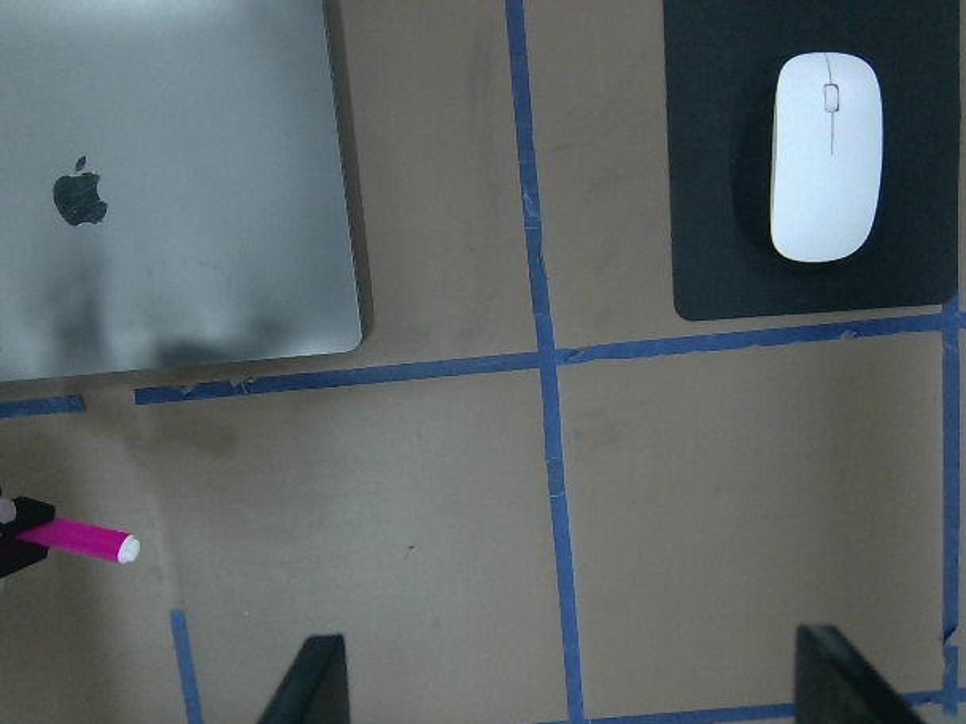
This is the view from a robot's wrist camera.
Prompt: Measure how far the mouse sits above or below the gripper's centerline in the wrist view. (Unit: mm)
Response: up: 179 mm

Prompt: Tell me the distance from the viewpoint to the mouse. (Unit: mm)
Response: 393 mm

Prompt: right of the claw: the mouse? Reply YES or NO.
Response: YES

